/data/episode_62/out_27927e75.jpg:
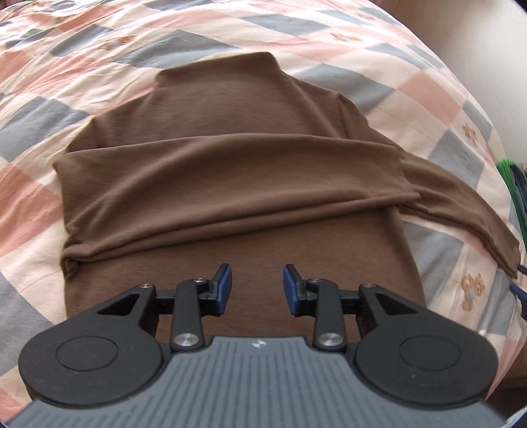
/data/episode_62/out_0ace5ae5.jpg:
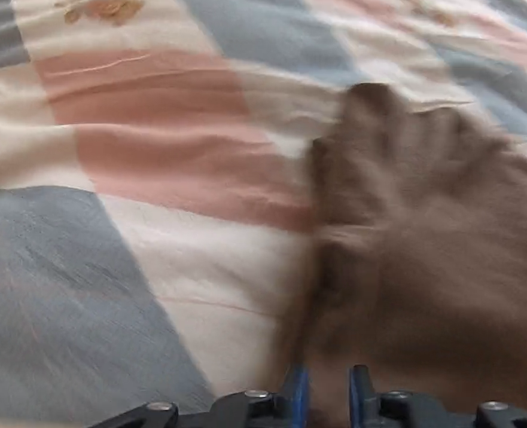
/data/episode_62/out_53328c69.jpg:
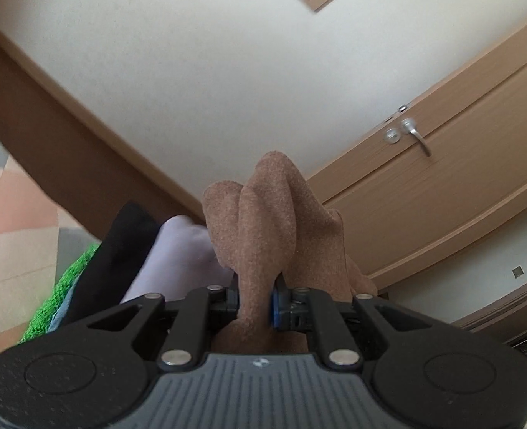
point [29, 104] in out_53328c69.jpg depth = 92 cm.
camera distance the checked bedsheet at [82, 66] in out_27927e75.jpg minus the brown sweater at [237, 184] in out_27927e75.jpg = 6 cm.
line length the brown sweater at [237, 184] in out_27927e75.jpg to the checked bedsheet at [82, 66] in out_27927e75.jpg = 39 cm.
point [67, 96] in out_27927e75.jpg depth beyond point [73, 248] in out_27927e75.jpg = 8 cm.
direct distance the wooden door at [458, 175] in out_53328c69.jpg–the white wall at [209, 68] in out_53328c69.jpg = 101 cm.
